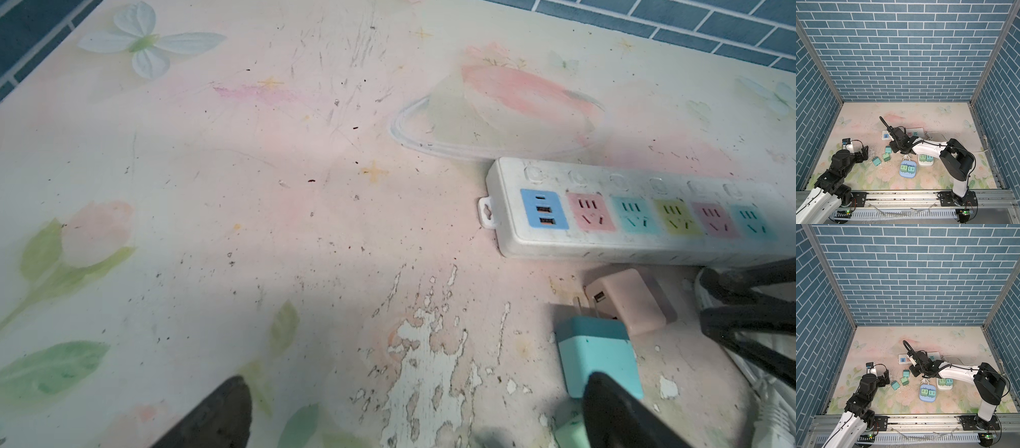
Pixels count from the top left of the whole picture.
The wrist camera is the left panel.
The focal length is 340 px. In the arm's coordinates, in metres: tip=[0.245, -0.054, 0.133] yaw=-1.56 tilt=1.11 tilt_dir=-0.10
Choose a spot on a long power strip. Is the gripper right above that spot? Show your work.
Long power strip: pixel (597, 180)
Where the gripper would land: (366, 416)
Error right in the image ≈ 0.190 m
Error up in the image ≈ 0.167 m
Image right, in the arm's axes = (cos(yaw), sin(yaw)) = (cos(-1.56), sin(-1.56)) = (0.011, -1.000)
Image up, in the arm's axes = (-sin(yaw), cos(yaw)) = (1.000, 0.011)
Move = error right * image right + error up * image up = 0.190 * (0.011, -1.000) + 0.167 * (1.000, 0.011) = (0.169, -0.188) m
Target = tip + move = (0.245, -0.054) + (0.169, -0.188) = (0.414, -0.242) m
Length of the move = sqrt(0.169^2 + (-0.188)^2) = 0.253 m
Lined up (within 0.02 m)? 0.253 >= 0.02, so no
